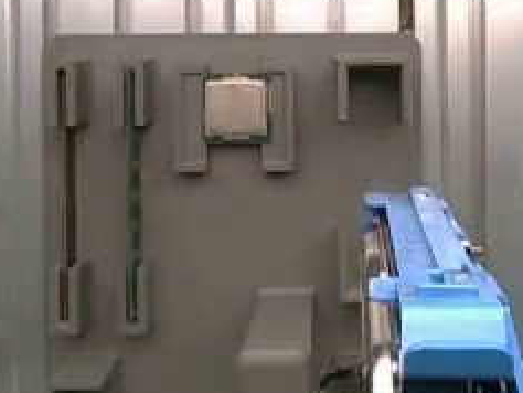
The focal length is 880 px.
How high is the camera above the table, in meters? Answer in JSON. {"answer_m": 0.490}
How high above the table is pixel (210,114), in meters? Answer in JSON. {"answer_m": 0.020}
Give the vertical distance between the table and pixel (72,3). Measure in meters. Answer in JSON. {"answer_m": 0.000}
